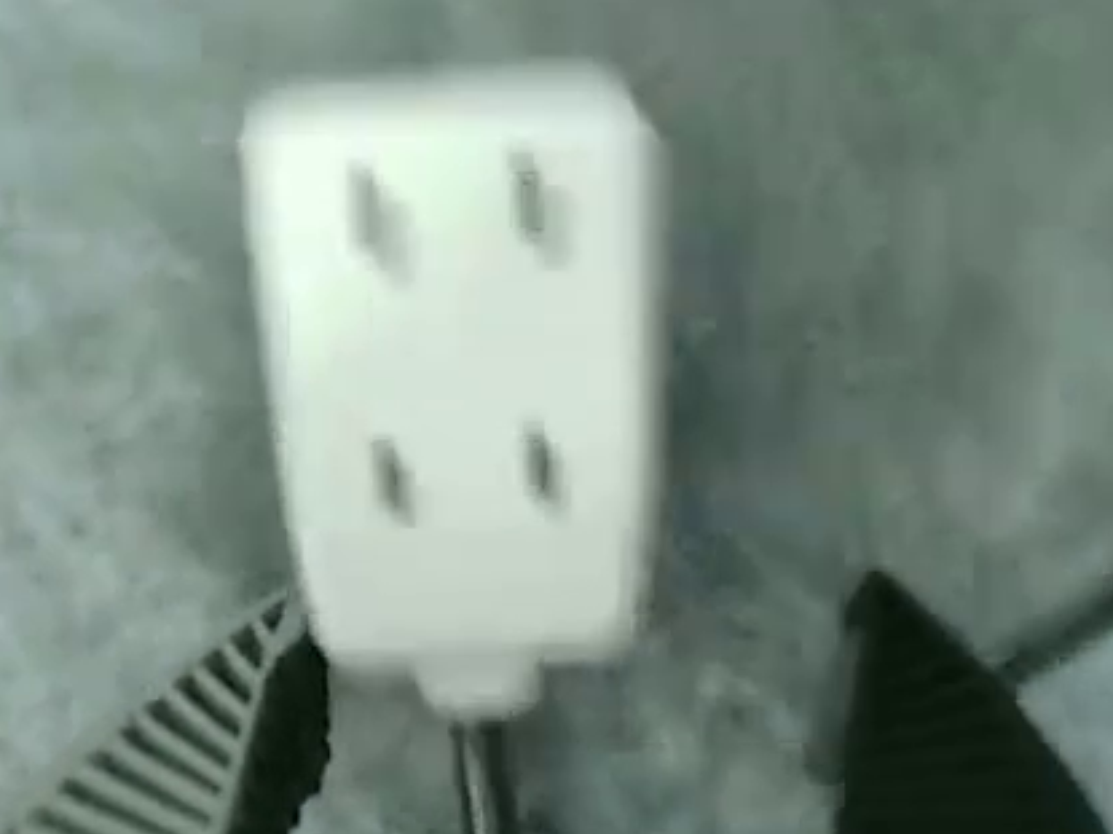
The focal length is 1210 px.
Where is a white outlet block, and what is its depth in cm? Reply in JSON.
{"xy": [454, 231], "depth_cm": 9.2}
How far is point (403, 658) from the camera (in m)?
0.105
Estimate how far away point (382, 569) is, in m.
0.100
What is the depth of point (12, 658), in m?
0.123
